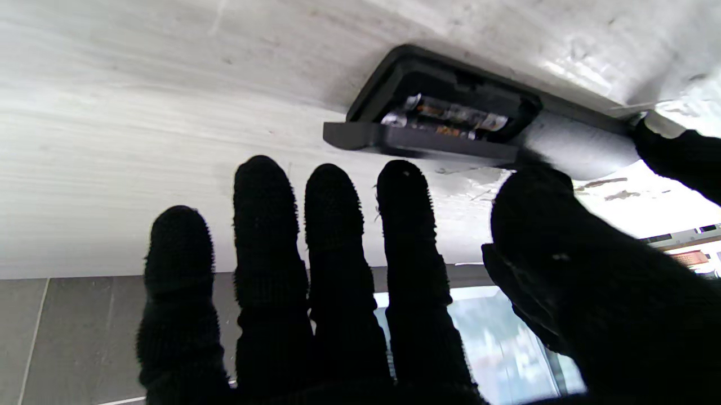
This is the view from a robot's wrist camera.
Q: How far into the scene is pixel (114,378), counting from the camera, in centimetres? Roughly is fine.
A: Roughly 35 centimetres.
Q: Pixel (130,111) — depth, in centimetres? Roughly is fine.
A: Looks like 10 centimetres.
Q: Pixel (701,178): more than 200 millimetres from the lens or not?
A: No
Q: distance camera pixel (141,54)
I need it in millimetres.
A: It's roughly 77 millimetres from the lens.
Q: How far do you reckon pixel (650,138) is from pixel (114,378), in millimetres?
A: Around 521 millimetres, point to point.
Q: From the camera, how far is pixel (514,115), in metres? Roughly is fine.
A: I'd estimate 0.11 metres.
